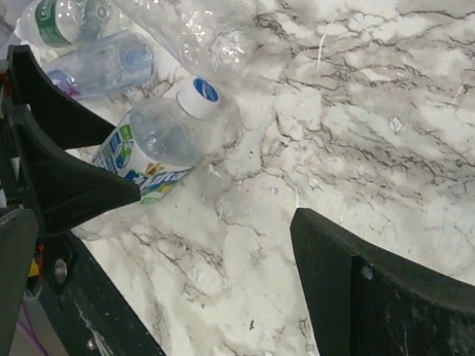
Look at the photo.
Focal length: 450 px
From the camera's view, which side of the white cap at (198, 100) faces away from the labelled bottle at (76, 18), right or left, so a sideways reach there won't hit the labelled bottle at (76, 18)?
right

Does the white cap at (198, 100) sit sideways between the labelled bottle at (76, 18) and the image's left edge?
no

